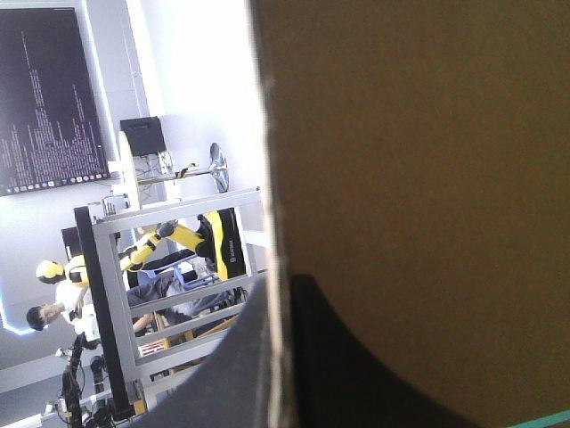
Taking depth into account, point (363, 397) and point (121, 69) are 5.6 metres apart.
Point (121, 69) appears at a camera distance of 5.1 metres.
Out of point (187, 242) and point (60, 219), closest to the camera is point (187, 242).
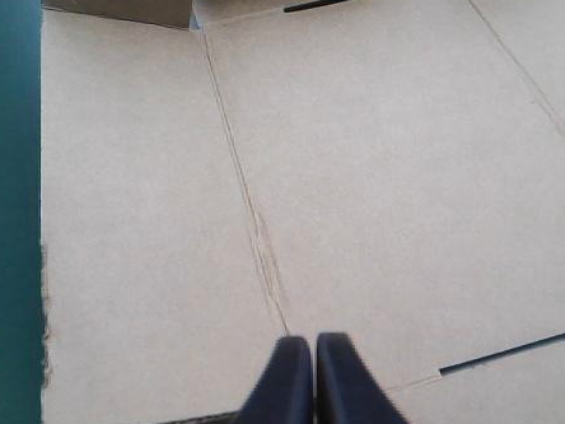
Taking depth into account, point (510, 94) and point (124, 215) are 0.2 metres apart.
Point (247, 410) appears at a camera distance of 0.1 metres.
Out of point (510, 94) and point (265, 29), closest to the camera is point (510, 94).
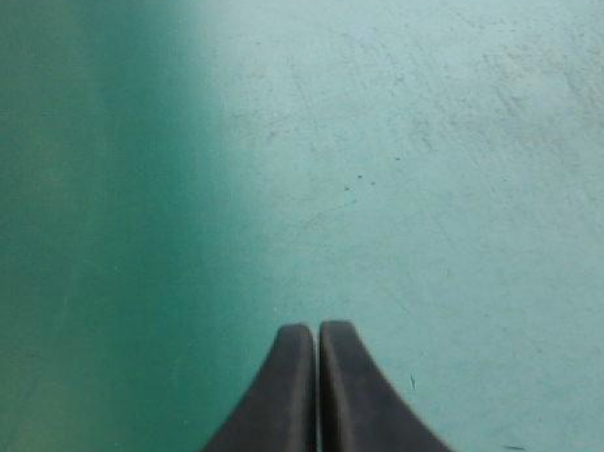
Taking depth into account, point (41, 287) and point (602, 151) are 0.3 metres apart.
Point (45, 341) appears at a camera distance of 0.3 metres.
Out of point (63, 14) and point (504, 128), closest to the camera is point (504, 128).
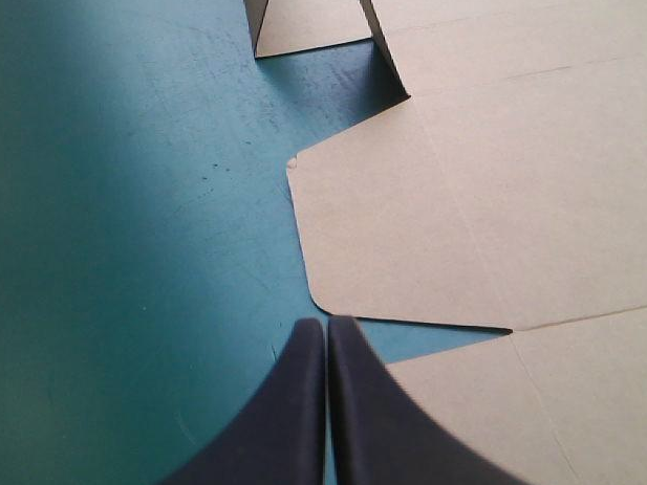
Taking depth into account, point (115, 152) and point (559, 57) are 0.3 metres apart.
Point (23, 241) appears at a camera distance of 0.3 metres.
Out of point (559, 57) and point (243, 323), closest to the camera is point (243, 323).
